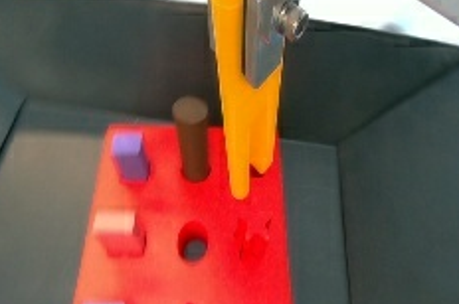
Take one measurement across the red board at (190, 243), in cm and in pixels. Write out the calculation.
Real size: about 22.6 cm
Opposite edges: (86, 243), (285, 243)
Size in the image = 285 - 86 = 199 px
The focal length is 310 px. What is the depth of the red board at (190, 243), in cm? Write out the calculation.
Depth = focal length * real size / size in the image = 310 * 22.6 / 199 = 35.2 cm
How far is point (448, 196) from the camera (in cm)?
33.3
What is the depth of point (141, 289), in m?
0.33
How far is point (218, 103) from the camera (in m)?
0.45
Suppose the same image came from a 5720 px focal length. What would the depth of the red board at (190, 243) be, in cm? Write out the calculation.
Depth = focal length * real size / size in the image = 5720 * 22.6 / 199 = 649.6 cm
